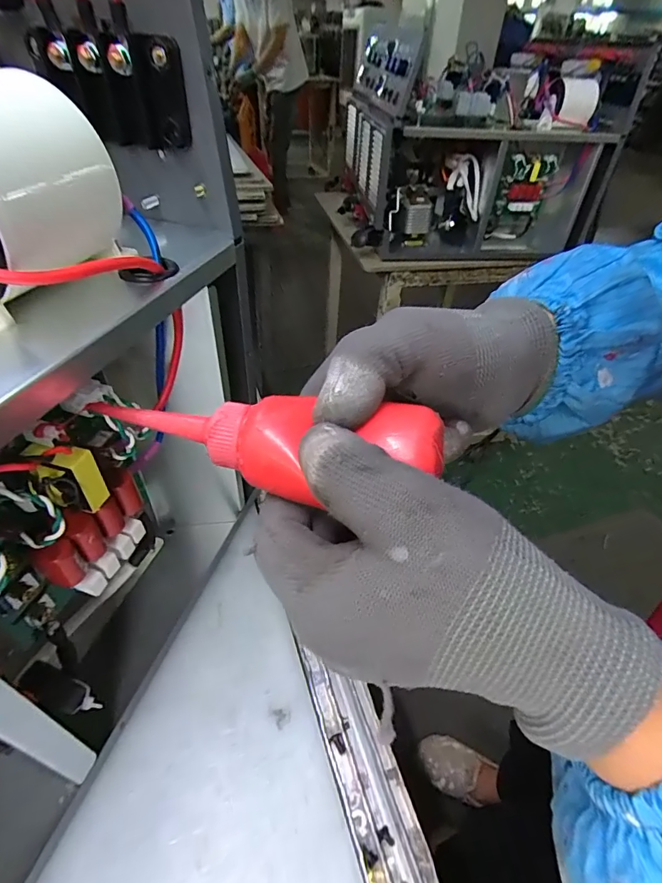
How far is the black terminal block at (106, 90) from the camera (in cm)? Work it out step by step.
Edge pixels: (36, 71), (185, 85)
Real size ≈ 8.3 cm
Apparent size = √((185 − 36)² + (85 − 71)²) = 150 px
Focal length ≈ 440 px
Distance from the camera = focal length × real size ÷ apparent size = 440 × 8.3 ÷ 150 = 24.3 cm
